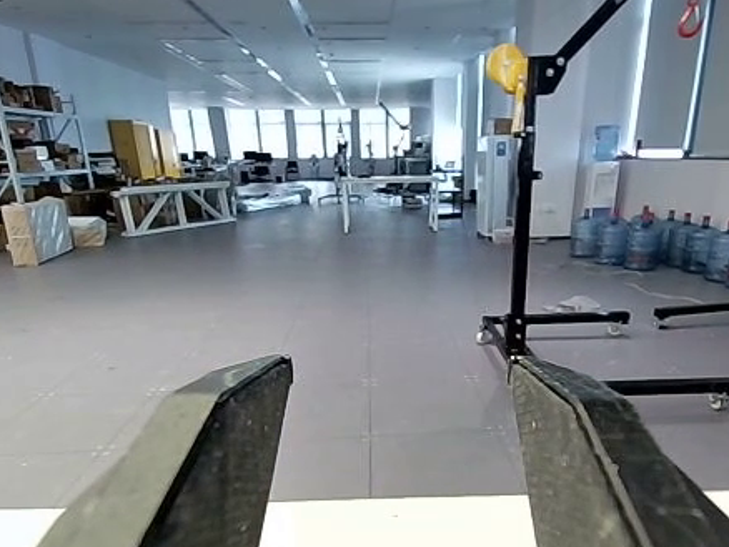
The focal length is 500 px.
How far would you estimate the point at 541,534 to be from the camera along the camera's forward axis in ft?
0.254

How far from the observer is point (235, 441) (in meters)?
0.074

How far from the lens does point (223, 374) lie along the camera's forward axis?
8.1 centimetres

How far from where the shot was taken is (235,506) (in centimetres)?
7.3

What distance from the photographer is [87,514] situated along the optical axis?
5.7cm

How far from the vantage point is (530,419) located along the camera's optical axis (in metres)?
0.085

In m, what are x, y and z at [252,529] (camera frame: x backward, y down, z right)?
(-0.079, 0.041, -0.018)

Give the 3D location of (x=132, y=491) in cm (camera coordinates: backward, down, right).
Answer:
(-5.9, 2.5, -2.7)

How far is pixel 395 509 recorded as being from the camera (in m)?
0.426

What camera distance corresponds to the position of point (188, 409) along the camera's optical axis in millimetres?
71

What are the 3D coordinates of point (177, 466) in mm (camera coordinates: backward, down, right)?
(-62, 24, -23)

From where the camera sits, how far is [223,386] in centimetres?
7.7
